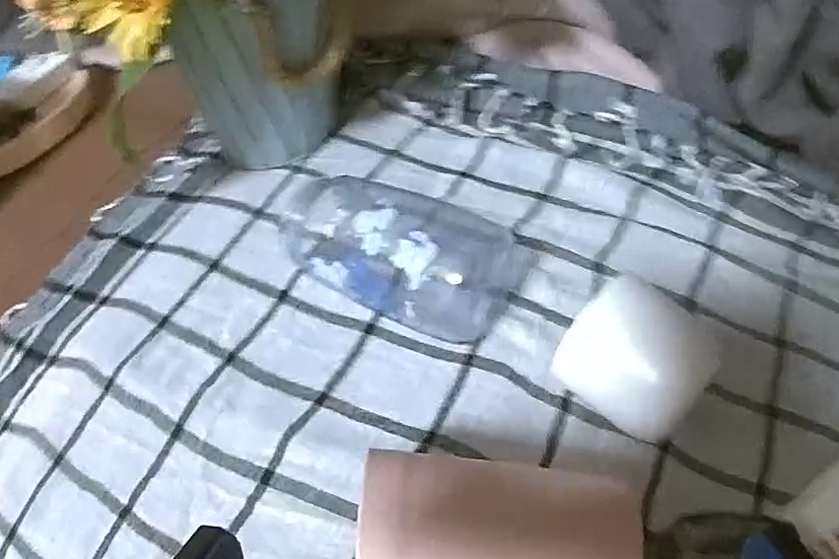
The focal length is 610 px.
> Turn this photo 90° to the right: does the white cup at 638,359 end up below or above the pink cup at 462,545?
Below
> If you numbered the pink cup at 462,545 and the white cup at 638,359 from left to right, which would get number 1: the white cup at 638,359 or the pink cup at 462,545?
The pink cup
